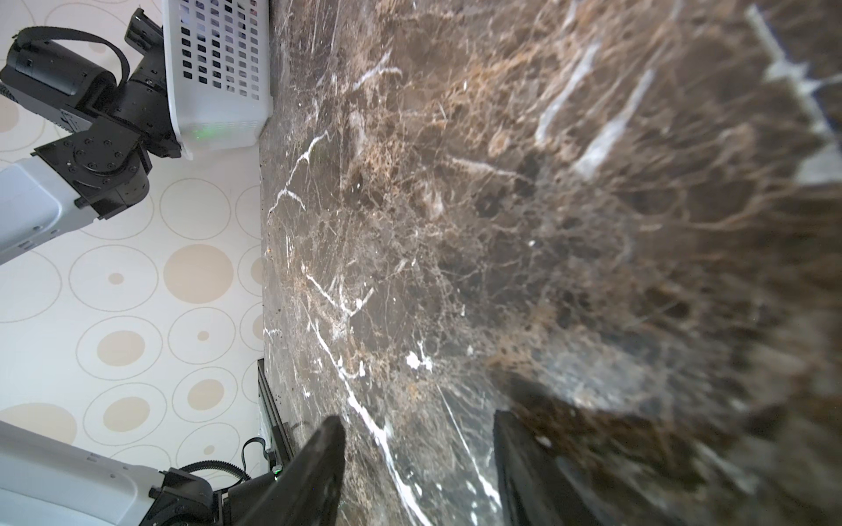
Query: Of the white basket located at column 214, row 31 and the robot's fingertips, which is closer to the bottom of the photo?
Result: the robot's fingertips
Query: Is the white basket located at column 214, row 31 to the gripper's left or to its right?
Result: left
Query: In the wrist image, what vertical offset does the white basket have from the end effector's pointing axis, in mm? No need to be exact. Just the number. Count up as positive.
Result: 157
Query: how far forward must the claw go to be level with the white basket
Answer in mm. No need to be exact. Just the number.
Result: 347
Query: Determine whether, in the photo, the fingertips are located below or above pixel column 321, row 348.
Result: below
